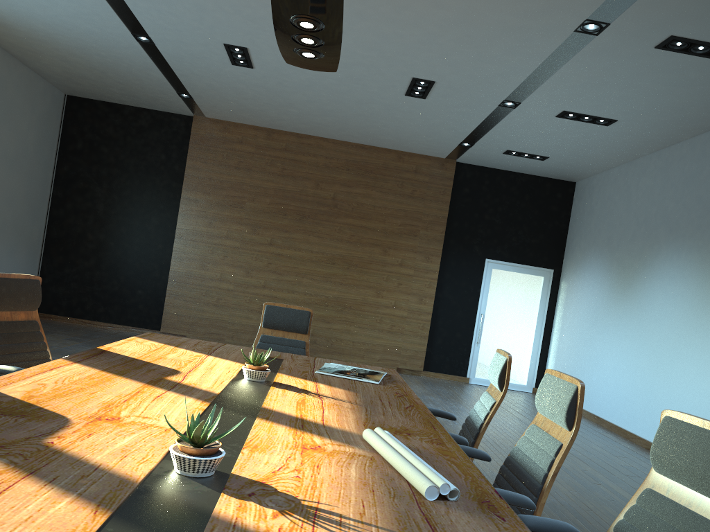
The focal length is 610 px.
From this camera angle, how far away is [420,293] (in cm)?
1037

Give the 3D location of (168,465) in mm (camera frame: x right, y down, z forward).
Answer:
(-503, 462, 1660)

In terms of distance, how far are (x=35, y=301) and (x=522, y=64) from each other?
4.76 metres

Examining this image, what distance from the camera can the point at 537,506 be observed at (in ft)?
7.76

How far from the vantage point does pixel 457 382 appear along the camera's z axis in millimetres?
10422

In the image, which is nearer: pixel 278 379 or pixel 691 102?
pixel 278 379

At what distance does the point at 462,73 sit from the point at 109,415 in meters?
5.47

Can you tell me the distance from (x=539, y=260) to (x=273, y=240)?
455 centimetres

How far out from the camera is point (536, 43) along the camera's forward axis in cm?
542

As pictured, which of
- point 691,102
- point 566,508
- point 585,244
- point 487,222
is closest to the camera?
point 566,508

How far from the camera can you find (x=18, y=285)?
11.2ft

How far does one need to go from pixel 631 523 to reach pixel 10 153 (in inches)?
365

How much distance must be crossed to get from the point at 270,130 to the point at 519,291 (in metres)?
5.03

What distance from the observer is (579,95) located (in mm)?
6503

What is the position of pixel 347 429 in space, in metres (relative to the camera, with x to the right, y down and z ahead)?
(-0.03, 0.52, 2.38)

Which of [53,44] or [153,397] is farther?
[53,44]

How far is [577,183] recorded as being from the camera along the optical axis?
1050 cm

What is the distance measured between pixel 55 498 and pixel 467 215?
969cm

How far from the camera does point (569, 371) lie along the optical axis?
965cm

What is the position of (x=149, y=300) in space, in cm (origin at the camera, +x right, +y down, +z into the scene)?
(-342, 11, 1022)

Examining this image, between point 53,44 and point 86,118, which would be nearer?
point 53,44

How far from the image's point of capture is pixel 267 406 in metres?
2.55

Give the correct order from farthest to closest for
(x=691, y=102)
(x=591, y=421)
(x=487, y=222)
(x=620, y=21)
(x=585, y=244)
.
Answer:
1. (x=487, y=222)
2. (x=585, y=244)
3. (x=591, y=421)
4. (x=691, y=102)
5. (x=620, y=21)
